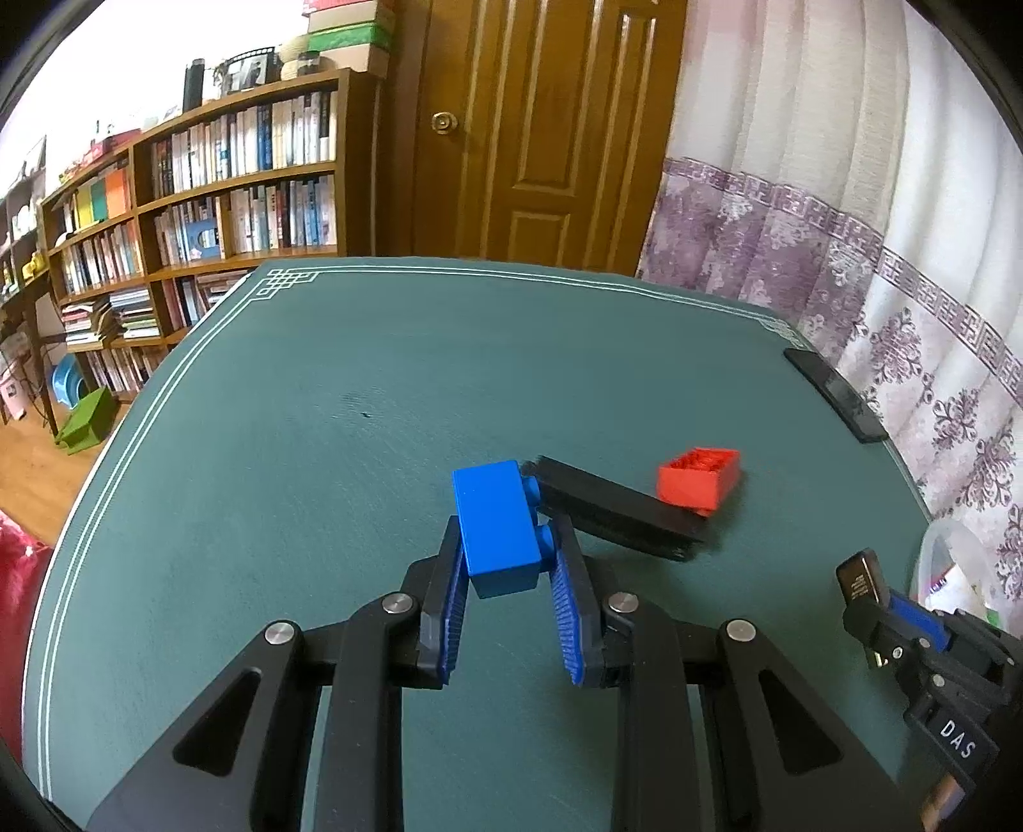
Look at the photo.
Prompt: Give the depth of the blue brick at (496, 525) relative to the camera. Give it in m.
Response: 0.100 m

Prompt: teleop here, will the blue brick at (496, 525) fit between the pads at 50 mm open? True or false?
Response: true

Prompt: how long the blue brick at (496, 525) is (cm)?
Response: 3.8 cm

